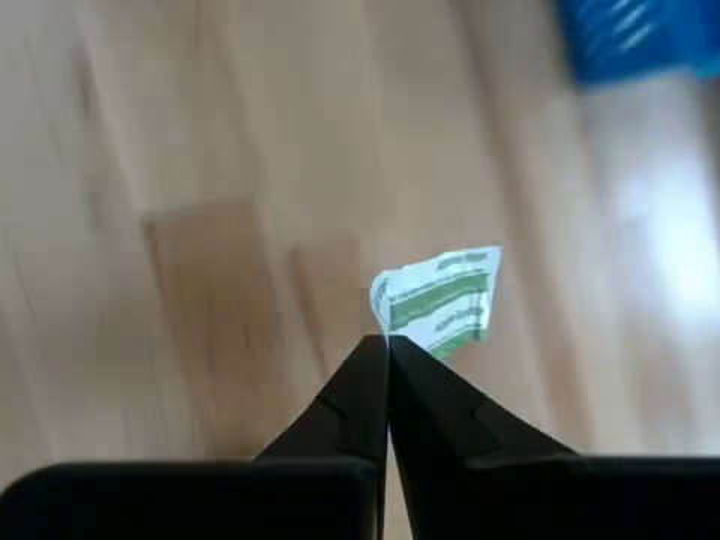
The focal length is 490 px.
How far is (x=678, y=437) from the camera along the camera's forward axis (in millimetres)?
233

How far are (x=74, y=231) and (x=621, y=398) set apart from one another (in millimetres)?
231

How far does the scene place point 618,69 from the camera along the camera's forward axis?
0.18 m

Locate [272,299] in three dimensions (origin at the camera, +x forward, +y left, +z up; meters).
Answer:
(0.170, 0.031, -0.010)

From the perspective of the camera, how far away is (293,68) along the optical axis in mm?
173

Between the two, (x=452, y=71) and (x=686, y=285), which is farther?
(x=686, y=285)

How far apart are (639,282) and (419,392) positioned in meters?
0.19

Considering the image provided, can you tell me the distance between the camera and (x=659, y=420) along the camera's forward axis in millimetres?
229

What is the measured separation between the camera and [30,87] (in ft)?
0.48

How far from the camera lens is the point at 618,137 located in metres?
0.22

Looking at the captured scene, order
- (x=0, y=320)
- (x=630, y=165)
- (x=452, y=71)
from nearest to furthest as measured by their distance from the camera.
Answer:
(x=0, y=320) → (x=452, y=71) → (x=630, y=165)

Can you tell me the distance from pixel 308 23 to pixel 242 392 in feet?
0.44

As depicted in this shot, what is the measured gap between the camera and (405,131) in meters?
0.19

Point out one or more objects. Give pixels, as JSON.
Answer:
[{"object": "green-and-white strip", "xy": [438, 302]}]

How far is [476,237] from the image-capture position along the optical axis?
0.20 meters

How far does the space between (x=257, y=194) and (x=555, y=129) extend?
131mm

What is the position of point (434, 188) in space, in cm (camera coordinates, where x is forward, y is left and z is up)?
(19.1, -2.9, 3.2)

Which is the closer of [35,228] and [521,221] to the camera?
[35,228]
